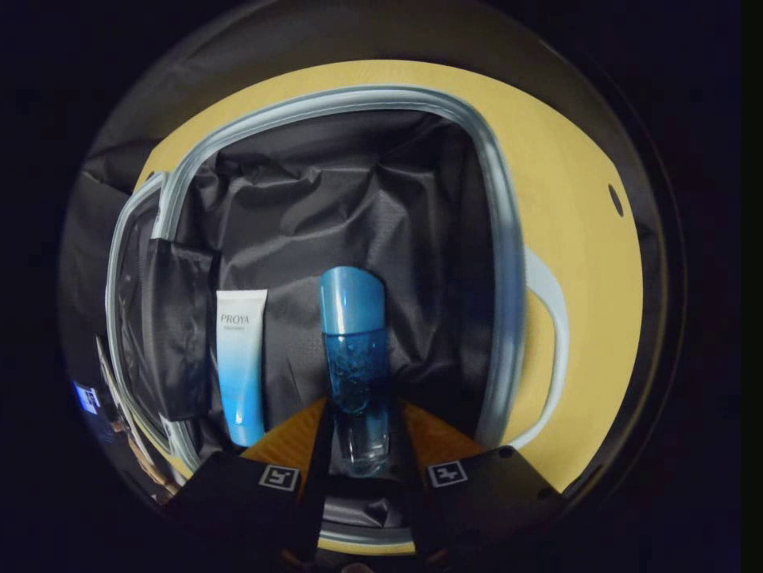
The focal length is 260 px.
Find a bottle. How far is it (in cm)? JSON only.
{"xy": [350, 287], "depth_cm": 14.0}
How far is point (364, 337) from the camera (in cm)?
14.1
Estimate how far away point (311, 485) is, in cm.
7.0
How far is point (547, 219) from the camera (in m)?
0.153
